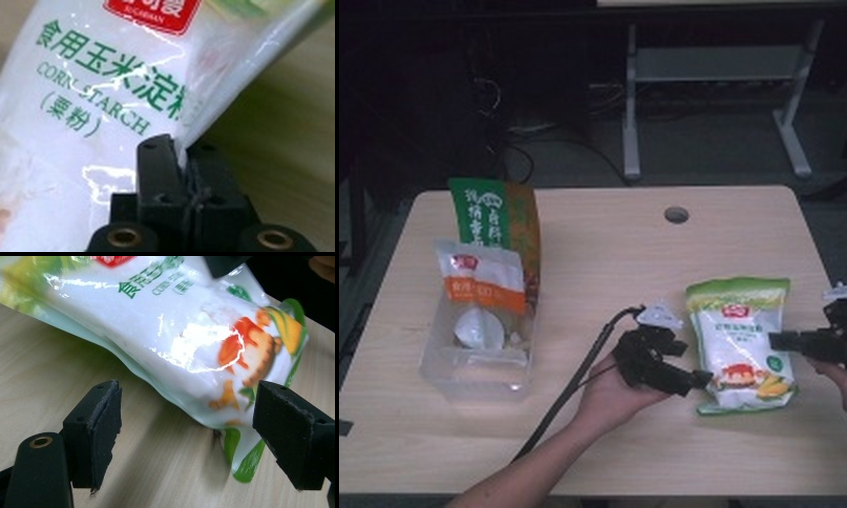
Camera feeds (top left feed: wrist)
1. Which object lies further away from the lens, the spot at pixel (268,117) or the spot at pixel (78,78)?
In terms of distance to the camera, between the spot at pixel (268,117) and the spot at pixel (78,78) the larger belongs to the spot at pixel (268,117).
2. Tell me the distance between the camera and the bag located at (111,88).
From the viewpoint of this photo, the bag located at (111,88) is 12.0cm away.
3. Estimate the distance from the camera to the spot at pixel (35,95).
From where the picture was taken, the spot at pixel (35,95) is about 13.7cm away.
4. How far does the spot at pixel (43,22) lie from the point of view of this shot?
The camera sees the spot at pixel (43,22) at a depth of 15.3cm.
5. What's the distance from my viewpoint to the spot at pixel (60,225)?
The depth of the spot at pixel (60,225) is 10.1cm.
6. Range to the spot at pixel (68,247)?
In this image, the depth of the spot at pixel (68,247) is roughly 9.7cm.
